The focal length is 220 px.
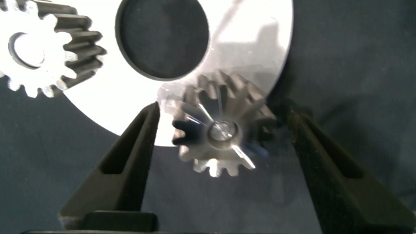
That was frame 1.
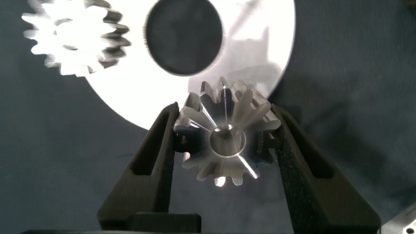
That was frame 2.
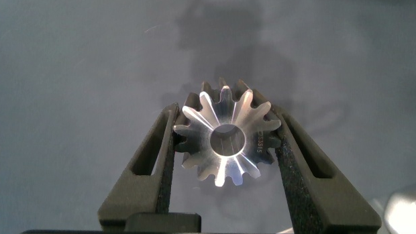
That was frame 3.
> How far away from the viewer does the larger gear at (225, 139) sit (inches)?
4.3 inches.
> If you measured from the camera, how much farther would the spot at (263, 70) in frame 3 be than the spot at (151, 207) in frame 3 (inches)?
4.4 inches.
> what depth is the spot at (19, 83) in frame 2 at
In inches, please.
6.1 inches.
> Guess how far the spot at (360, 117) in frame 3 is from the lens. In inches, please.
7.7 inches.
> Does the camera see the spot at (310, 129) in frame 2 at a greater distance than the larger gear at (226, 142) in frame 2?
Yes.
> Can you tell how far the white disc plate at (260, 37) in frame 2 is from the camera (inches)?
5.7 inches.
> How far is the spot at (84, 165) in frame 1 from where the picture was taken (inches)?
6.4 inches.
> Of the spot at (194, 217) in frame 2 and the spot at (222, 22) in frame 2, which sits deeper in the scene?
The spot at (222, 22) in frame 2.
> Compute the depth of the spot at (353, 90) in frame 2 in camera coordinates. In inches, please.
6.5 inches.
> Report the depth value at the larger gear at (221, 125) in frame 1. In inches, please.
4.4 inches.
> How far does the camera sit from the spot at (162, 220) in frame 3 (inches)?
2.5 inches.
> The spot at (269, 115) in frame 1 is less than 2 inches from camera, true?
No.
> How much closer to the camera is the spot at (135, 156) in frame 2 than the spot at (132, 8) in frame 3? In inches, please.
3.0 inches.
